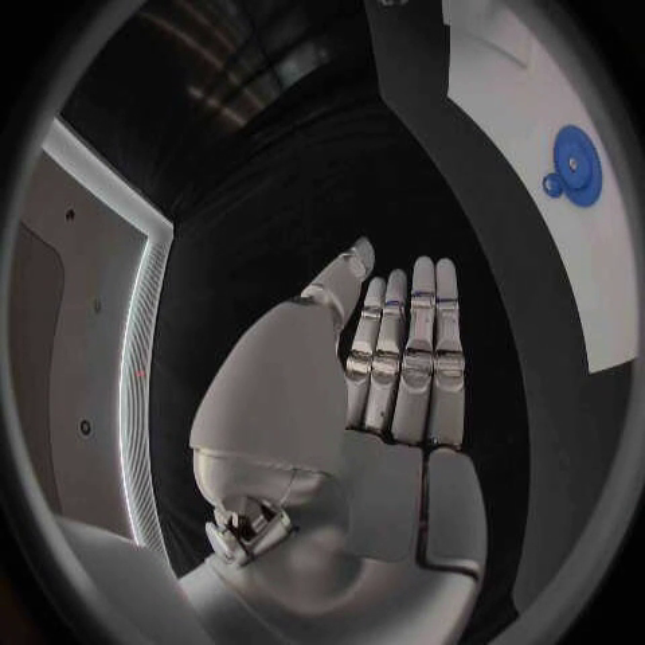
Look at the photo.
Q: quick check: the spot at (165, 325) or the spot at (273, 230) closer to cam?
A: spot at (273, 230)
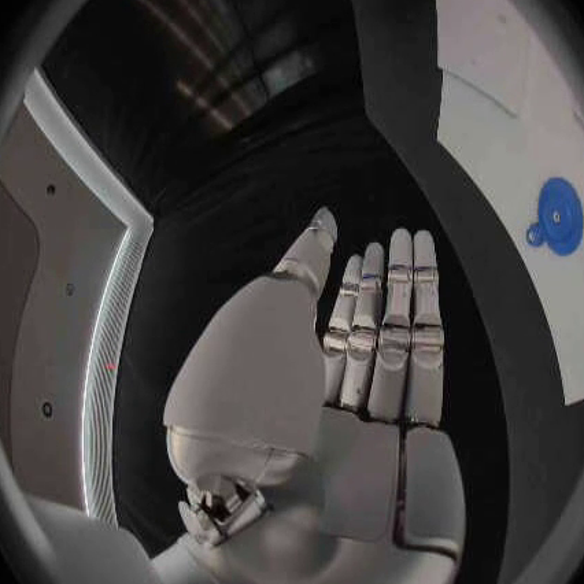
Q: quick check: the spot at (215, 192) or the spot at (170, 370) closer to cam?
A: spot at (170, 370)
